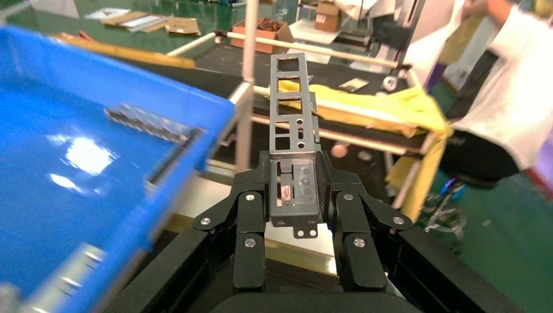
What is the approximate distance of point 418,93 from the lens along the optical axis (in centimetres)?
120.4

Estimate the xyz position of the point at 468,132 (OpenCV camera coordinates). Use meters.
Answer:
(0.912, -0.130, 1.341)

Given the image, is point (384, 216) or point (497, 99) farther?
point (497, 99)

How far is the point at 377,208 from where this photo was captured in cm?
11.5

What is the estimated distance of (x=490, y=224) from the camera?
2.027 meters

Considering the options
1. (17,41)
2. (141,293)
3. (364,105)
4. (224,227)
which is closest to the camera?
(141,293)

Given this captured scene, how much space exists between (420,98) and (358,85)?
1.008 ft

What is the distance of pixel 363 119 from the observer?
102.9 centimetres

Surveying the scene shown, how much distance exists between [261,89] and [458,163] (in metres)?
1.066

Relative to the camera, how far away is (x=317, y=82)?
4.414 ft

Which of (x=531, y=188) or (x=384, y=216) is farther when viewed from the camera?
(x=531, y=188)

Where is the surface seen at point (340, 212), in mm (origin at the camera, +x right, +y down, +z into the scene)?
(24, 20, 110)

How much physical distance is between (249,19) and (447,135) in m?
0.756

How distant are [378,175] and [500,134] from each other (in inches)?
21.98

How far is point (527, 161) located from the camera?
1.315 m

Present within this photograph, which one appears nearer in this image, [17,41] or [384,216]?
[384,216]

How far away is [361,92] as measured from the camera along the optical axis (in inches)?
51.87

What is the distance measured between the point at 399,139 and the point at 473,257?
124.0 cm

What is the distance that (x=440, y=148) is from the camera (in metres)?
0.984

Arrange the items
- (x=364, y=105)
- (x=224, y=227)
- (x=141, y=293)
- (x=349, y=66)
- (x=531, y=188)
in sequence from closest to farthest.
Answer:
(x=141, y=293), (x=224, y=227), (x=364, y=105), (x=349, y=66), (x=531, y=188)

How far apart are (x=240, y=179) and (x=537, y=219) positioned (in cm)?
296.7

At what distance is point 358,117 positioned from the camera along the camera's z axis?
3.373 ft

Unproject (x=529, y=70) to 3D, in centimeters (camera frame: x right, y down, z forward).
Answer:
(106.7, -37.7, 118.7)
